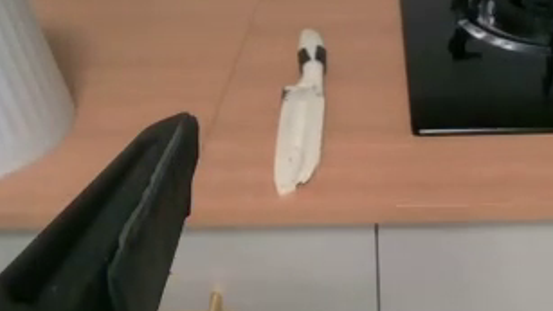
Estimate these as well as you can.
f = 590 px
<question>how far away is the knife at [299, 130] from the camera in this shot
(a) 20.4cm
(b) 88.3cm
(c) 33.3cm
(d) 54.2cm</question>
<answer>(d)</answer>
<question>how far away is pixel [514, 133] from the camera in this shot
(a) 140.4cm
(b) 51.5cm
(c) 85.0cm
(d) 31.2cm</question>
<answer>(b)</answer>
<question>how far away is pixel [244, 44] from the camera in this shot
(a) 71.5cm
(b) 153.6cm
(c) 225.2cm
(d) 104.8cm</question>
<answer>(a)</answer>
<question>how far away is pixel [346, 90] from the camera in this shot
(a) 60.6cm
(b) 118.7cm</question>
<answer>(a)</answer>
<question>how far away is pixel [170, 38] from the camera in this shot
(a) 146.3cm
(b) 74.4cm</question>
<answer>(b)</answer>
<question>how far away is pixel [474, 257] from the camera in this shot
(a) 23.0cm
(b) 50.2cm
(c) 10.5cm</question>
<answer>(b)</answer>
